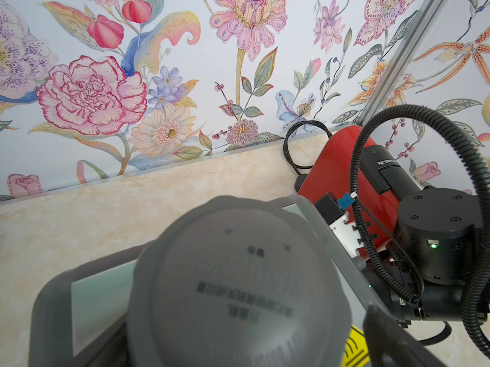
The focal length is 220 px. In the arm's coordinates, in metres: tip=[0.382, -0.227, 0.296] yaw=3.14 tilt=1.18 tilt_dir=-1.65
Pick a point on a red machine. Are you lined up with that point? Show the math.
Red machine: pixel (326, 172)
Where the gripper would land, going straight down: (256, 319)
Offset right in the image ≈ 0.147 m
Offset up in the image ≈ 0.248 m
Image right, in the arm's axes = (cos(yaw), sin(yaw)) = (cos(3.14), sin(3.14)) = (-1.000, 0.002)
Image up, in the arm's axes = (-sin(yaw), cos(yaw)) = (-0.002, -1.000)
Move = offset right * image right + offset up * image up = 0.147 * (-1.000, 0.002) + 0.248 * (-0.002, -1.000) = (-0.147, -0.248) m
New position = tip + move = (0.382, -0.227) + (-0.147, -0.248) = (0.235, -0.475) m
Length of the move = sqrt((-0.147)^2 + (-0.248)^2) = 0.288 m
Lined up (within 0.02 m)? 0.288 >= 0.02, so no
